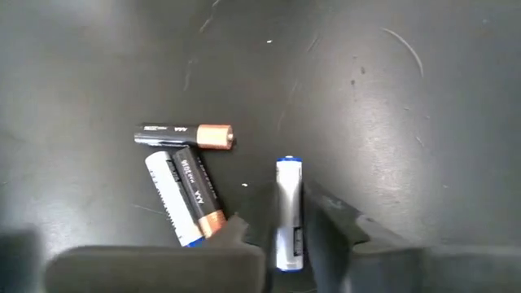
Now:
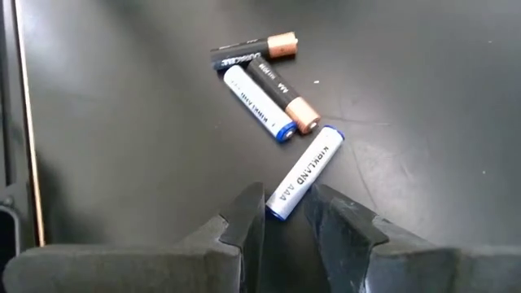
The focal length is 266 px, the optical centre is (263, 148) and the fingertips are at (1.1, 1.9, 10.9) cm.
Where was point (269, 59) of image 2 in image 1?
[199, 149]
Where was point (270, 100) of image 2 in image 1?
[185, 204]
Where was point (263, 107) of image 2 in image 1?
[174, 215]
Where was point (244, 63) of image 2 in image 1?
[171, 148]
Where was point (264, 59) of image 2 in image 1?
[191, 151]
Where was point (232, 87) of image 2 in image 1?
[151, 176]
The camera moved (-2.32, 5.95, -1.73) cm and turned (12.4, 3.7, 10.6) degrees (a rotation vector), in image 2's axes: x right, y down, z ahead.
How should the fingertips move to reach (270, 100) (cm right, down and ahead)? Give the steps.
Match in image 1: (185, 204)
Lens distortion: small
Corrected for the turn = (185, 204) rotated by (-12.4, -3.7, -10.6) degrees = (177, 287)
Disparity in y = 287 − 100 = 187 px
Pixels from centre = 287 − 148 = 139 px
Depth = (focal length × move down − pixels from centre × move ahead) ÷ disparity = (266 × 5.95 − 139 × (-1.73)) ÷ 187 = (1582.7 − (-240.47)) ÷ 187 = 1823.17 ÷ 187 = 9.7 cm
Right of the camera = (x − centre x) × depth ÷ focal length = (270 − 263) × 9.7 ÷ 266 = 0.3 cm
Down from the camera = (y − centre y) × depth ÷ focal length = (100 − 148) × 9.7 ÷ 266 = -1.8 cm
From the fingertips = (right, down, depth) − fingertips = (0.3, -1.8, 9.7) − (1.1, 1.9, 10.9) = (-0.8, -3.7, -1.2) cm
Between the fingers? no
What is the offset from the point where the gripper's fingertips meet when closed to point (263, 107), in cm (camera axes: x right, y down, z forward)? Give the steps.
Match in image 1: (174, 215)
Lens distortion: small
Corrected for the turn = (174, 215) rotated by (-12.4, -3.7, -10.6) degrees = (167, 303)
Disparity in y = 303 − 107 = 196 px
Pixels from centre = 303 − 148 = 155 px
Depth = (focal length × move down − pixels from centre × move ahead) ÷ disparity = (266 × 5.95 − 155 × (-1.73)) ÷ 196 = (1582.7 − (-268.15)) ÷ 196 = 1850.85 ÷ 196 = 9.4 cm
Right of the camera = (x − centre x) × depth ÷ focal length = (263 − 263) × 9.4 ÷ 266 = 0.0 cm
Down from the camera = (y − centre y) × depth ÷ focal length = (107 − 148) × 9.4 ÷ 266 = -1.4 cm
From the fingertips = (right, down, depth) − fingertips = (0.0, -1.4, 9.4) − (1.1, 1.9, 10.9) = (-1.1, -3.3, -1.5) cm
Between the fingers? no
